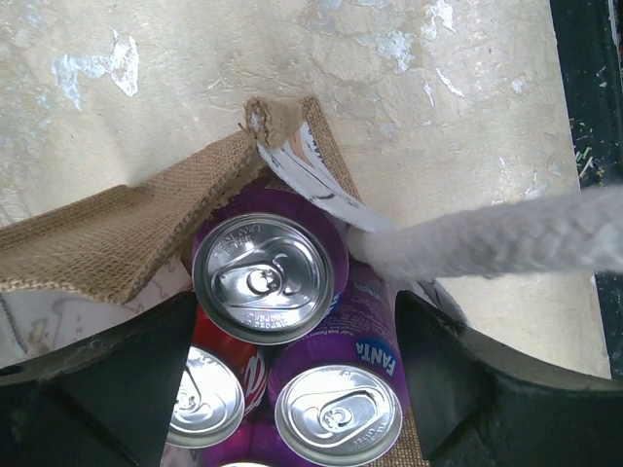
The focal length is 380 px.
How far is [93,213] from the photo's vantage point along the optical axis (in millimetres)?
185

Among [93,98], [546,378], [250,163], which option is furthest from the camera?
[93,98]

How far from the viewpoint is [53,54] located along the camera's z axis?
233mm

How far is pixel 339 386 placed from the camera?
6.16 inches

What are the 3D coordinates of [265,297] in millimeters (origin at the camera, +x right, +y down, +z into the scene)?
(-20, 23, 145)

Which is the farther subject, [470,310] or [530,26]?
[470,310]

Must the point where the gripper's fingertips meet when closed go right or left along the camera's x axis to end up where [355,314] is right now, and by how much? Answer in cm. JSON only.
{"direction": "right", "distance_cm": 2.6}

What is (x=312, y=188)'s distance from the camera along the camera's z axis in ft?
0.349

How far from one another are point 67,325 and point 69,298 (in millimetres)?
11

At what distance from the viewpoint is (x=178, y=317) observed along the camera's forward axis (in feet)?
0.421

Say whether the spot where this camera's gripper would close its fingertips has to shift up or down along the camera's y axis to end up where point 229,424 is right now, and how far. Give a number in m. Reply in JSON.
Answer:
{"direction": "down", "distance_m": 0.057}

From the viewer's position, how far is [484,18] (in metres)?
0.213

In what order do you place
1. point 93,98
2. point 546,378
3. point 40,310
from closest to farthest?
point 546,378 → point 40,310 → point 93,98

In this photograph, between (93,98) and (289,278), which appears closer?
(289,278)

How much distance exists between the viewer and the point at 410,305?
129mm

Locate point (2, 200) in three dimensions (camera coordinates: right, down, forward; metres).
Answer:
(-0.222, -0.025, 0.264)

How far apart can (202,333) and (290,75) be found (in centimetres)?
15.8

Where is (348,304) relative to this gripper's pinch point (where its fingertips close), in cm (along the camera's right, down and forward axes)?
(2.3, 0.6, 2.7)

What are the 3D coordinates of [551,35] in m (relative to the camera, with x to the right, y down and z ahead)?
(0.134, -0.115, 0.214)

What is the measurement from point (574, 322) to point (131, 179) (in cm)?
32.3

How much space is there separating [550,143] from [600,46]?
5.8 centimetres

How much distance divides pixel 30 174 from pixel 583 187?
0.375 metres

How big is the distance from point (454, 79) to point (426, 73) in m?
0.017

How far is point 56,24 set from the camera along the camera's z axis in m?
0.228

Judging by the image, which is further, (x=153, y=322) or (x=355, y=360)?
(x=355, y=360)

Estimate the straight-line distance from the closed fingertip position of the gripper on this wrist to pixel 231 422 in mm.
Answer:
65

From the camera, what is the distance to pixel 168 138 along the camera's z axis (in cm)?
24.4
